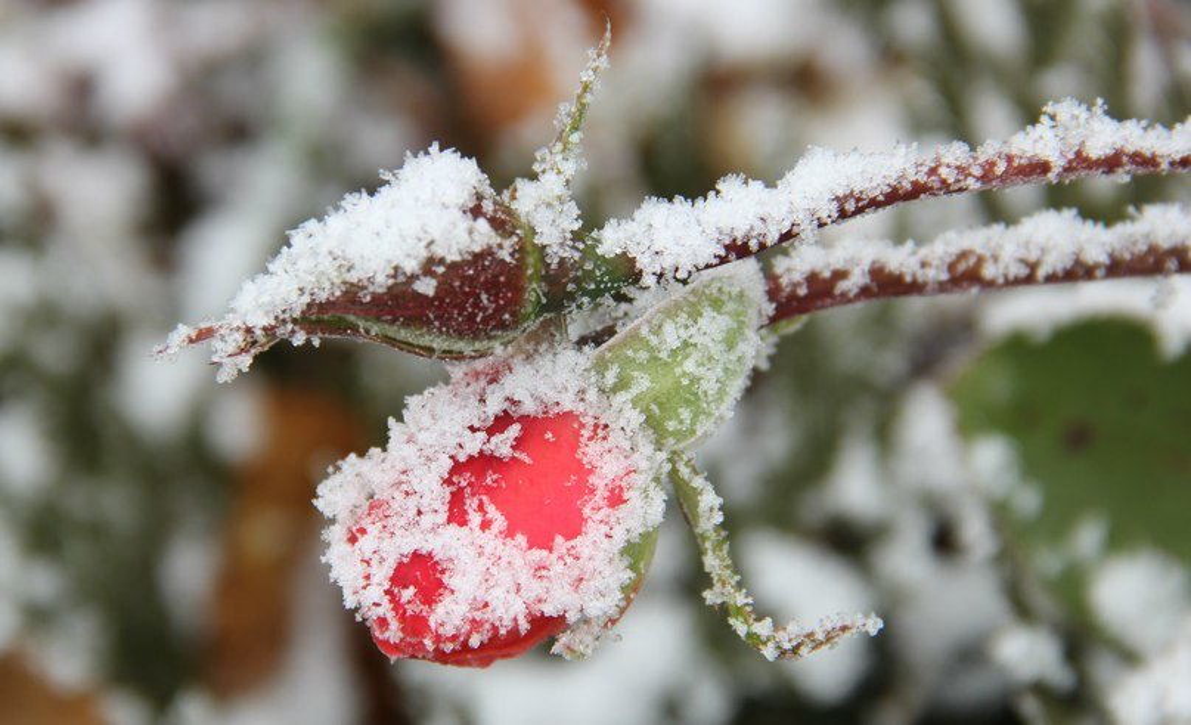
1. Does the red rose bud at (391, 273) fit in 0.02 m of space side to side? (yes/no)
yes
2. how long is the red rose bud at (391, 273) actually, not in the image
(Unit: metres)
0.020
